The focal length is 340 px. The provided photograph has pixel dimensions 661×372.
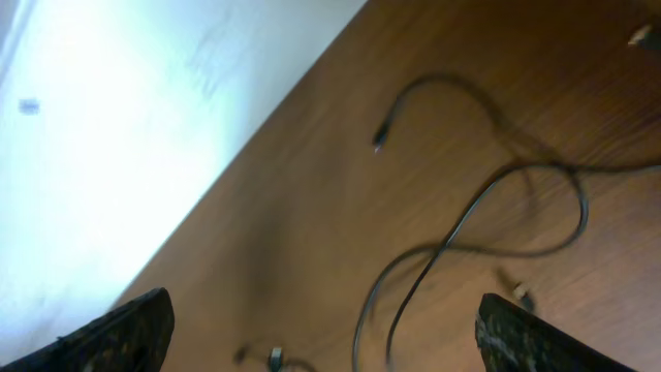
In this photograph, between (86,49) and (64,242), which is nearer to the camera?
(86,49)

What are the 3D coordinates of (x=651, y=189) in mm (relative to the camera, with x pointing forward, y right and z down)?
(335, 326, 5)

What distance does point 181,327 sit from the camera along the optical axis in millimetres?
727

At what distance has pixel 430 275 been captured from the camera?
0.446 metres

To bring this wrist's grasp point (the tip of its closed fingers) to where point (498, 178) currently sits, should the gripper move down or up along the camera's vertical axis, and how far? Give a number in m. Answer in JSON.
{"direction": "up", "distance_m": 0.043}

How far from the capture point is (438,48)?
48.7 centimetres

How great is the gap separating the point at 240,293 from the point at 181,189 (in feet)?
0.808

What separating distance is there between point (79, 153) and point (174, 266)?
0.352 m

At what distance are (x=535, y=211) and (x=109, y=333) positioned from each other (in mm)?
430

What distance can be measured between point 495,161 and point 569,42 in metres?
0.161

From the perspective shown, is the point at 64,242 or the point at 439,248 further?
the point at 64,242

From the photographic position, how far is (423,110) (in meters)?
0.485

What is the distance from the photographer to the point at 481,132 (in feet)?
1.427

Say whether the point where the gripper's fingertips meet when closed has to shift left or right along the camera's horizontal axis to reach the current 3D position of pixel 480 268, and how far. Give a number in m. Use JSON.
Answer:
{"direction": "right", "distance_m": 0.189}

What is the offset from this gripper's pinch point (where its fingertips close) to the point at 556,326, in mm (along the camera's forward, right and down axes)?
(267, 249, 119)

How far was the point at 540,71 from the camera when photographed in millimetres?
406

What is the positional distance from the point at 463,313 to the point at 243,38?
49.5cm

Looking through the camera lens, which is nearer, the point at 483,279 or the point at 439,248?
the point at 483,279

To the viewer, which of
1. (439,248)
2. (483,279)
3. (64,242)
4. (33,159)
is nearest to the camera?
(483,279)

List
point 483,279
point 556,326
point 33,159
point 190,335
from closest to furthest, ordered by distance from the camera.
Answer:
point 556,326 < point 483,279 < point 33,159 < point 190,335

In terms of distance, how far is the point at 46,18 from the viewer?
0.372 meters

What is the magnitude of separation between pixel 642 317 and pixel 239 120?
619 mm

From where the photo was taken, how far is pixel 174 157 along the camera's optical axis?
621 millimetres

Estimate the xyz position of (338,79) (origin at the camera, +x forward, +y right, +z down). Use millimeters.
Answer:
(584, 19, -184)

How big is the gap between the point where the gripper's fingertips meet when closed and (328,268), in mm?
452

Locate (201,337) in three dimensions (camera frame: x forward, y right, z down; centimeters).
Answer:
(68.5, -25.8, 31.3)

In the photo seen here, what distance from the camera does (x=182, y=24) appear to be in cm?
44.8
